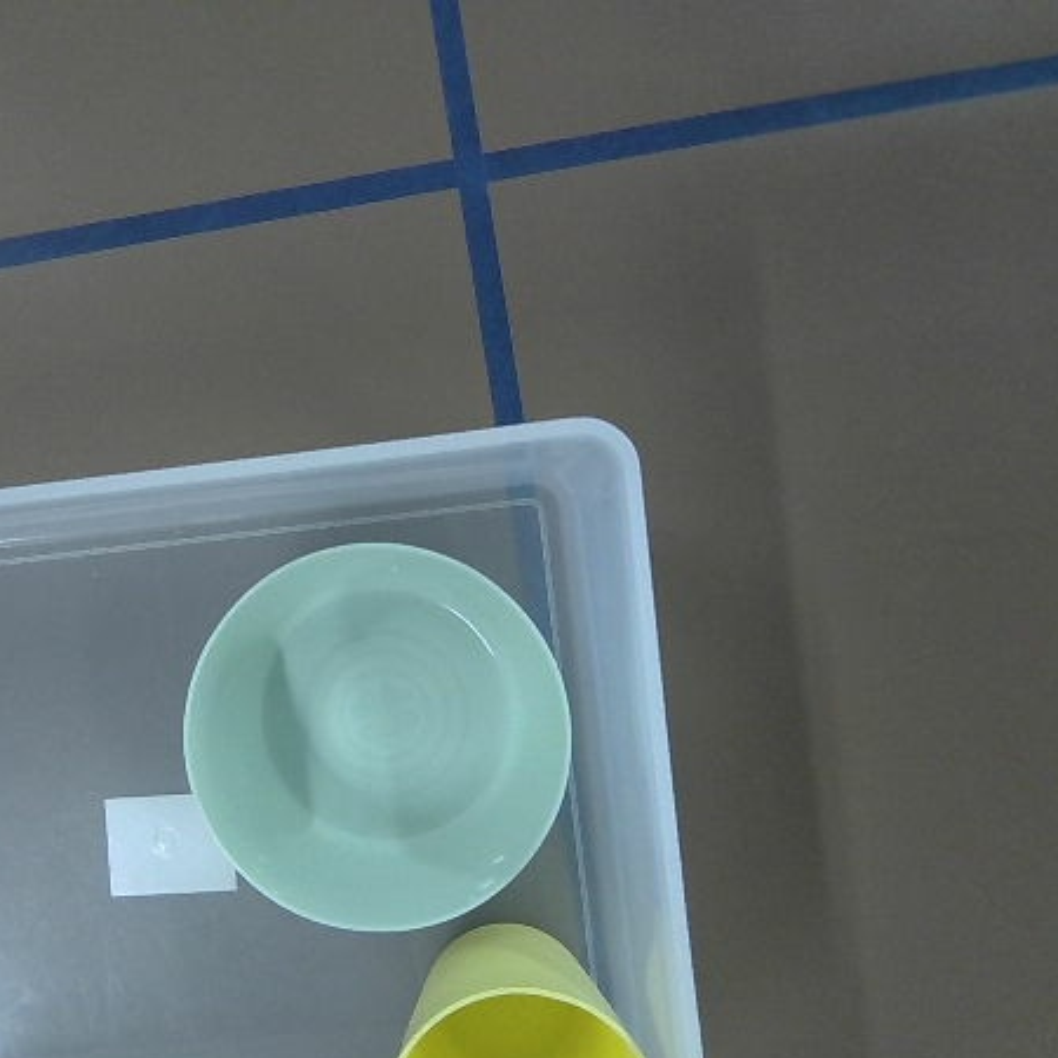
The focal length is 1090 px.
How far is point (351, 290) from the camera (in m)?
0.378
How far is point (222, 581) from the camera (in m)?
0.382
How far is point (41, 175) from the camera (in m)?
0.381
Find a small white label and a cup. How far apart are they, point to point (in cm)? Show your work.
Small white label: pixel (163, 847), depth ≈ 38.5 cm
Cup: pixel (518, 1045), depth ≈ 35.5 cm
Difference in the image plane ≈ 13.4 cm
Depth difference = 38.5 - 35.5 = 3.0 cm
Distance = √(difference in the image plane² + depth difference²) = √(13.4² + 3.0²) = 13.7 cm
